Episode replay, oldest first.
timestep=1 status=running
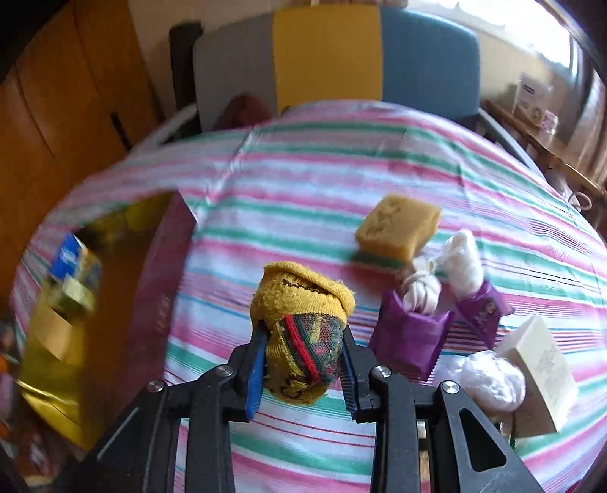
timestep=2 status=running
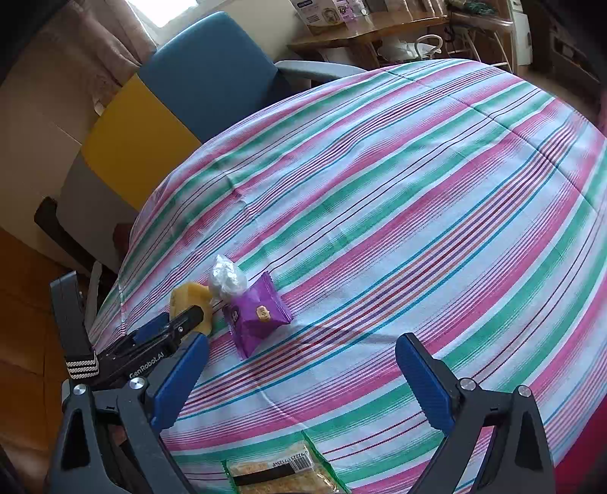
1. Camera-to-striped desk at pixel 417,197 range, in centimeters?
roughly 18.9 cm
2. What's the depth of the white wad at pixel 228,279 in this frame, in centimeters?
roughly 20.3 cm
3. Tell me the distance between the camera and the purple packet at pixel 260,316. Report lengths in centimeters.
roughly 18.3 cm
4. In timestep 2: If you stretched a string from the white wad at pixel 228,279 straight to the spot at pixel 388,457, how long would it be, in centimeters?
roughly 19.8 cm
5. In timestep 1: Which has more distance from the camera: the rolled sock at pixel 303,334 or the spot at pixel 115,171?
the spot at pixel 115,171
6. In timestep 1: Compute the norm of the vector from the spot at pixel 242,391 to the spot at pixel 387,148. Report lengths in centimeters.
roughly 34.1 cm
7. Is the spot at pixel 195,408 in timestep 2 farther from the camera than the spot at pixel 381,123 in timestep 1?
no
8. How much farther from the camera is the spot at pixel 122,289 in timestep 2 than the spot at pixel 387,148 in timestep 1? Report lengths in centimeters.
9.7 cm
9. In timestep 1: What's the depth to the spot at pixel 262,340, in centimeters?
roughly 9.9 cm
